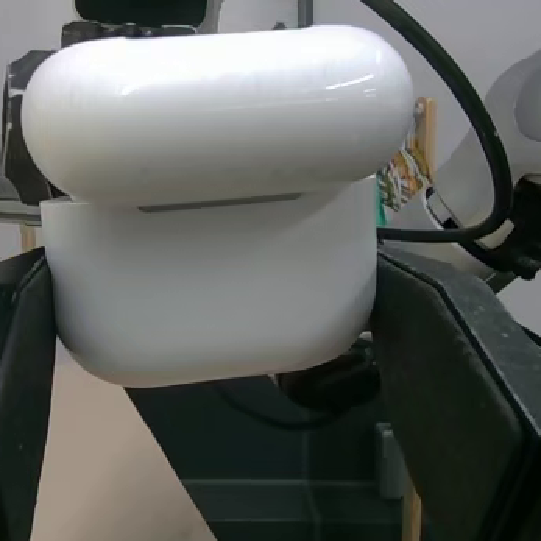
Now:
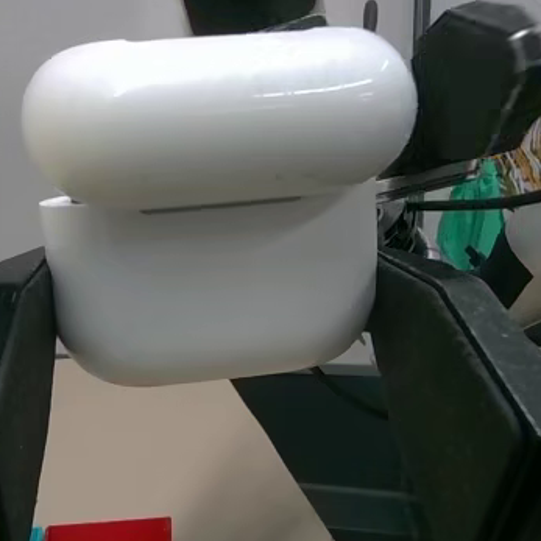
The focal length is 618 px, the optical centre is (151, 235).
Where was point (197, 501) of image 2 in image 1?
[88, 522]
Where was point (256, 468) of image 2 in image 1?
[149, 482]
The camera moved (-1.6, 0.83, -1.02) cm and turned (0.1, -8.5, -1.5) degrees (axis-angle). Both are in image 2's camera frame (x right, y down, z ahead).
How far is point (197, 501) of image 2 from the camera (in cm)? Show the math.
In image 1: (88, 522)
Lens distortion: small
Without the rotation = (88, 522) rotated by (-0.1, 8.5, 1.5) degrees = (172, 521)
Disparity in x = 172 - 197 = -25 px
Pixels from centre = 172 - 151 = 21 px
Depth = (focal length * move right - pixels from centre * move ahead) / disparity = (618 * (-1.6) - 21 * (-1.02)) / (-25) = (-988.8 - (-21.42)) / (-25) = -967.38 / (-25) = 38.7 cm
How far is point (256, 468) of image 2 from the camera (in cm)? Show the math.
In image 1: (149, 482)
Lens distortion: small
Without the rotation = (149, 482) rotated by (-0.1, 8.5, 1.5) degrees = (235, 487)
Disparity in x = 235 - 256 = -21 px
Pixels from centre = 235 - 151 = 84 px
Depth = (focal length * move right - pixels from centre * move ahead) / disparity = (618 * (-1.6) - 84 * (-1.02)) / (-21) = (-988.8 - (-85.68)) / (-21) = -903.12 / (-21) = 43.0 cm
